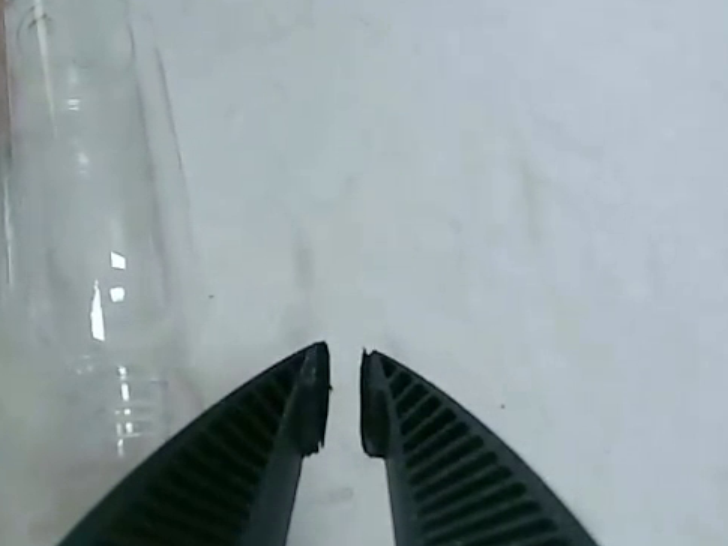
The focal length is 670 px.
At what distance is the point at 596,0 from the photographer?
256mm

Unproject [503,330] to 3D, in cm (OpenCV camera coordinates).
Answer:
(3.9, 1.6, 18.7)

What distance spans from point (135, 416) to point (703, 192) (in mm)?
181

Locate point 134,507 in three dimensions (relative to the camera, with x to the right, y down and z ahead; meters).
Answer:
(-0.031, 0.032, 0.091)

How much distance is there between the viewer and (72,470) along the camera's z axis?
167 mm

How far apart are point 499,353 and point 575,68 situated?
0.115 m

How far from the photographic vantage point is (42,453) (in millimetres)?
169

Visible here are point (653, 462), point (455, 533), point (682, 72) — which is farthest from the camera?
point (682, 72)

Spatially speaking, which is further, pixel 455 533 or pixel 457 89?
pixel 457 89

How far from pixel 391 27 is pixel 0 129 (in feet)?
0.440

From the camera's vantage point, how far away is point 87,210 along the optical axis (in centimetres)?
20.1

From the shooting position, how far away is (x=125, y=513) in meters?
0.090

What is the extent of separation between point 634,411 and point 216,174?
13.9 centimetres

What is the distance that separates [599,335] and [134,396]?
127 millimetres

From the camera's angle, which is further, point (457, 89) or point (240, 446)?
point (457, 89)

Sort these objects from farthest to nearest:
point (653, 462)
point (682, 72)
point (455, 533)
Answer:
point (682, 72) > point (653, 462) > point (455, 533)

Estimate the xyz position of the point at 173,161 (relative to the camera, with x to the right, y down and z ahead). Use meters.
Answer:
(-0.059, -0.035, 0.213)

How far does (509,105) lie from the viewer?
0.230m

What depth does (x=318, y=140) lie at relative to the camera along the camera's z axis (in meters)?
0.220

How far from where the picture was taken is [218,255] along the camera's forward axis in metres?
0.197

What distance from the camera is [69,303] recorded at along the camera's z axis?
18.8cm

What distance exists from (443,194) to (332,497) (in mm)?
98

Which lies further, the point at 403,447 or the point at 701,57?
the point at 701,57
